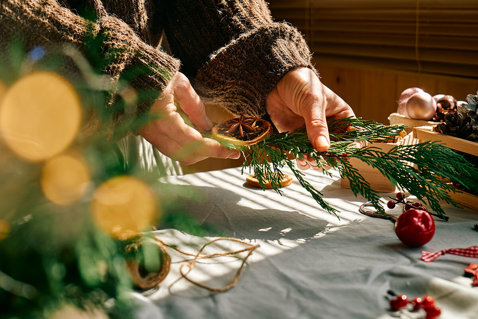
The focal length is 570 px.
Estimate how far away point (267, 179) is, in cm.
64.1
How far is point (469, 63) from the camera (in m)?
0.927
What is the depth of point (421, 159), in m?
0.607
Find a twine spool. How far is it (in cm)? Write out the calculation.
Position in the image: (145, 275)
Opposite edges: (136, 286), (164, 245)
Span in pixels = √((164 − 136)² + (286 − 245)²) = 50 px
True span ≈ 4.2 cm
Depth = focal length × true span / span in pixels = 570 × 4.2 / 50 = 47.9 cm
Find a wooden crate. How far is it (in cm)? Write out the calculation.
Position in the image: (375, 173)
Opposite edges: (344, 187), (412, 136)
Span in pixels = √((412 − 344)² + (187 − 136)²) = 85 px
True span ≈ 10.7 cm
Depth = focal length × true span / span in pixels = 570 × 10.7 / 85 = 71.8 cm
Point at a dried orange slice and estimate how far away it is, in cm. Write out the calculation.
Position in the image: (242, 130)
Opposite edges: (212, 132), (272, 128)
Span in pixels = √((272 − 212)² + (132 − 128)²) = 60 px
True span ≈ 7.0 cm
Depth = focal length × true span / span in pixels = 570 × 7.0 / 60 = 66.5 cm
